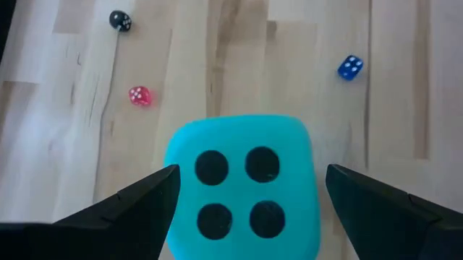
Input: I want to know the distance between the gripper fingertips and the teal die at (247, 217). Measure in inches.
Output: 0.8 inches
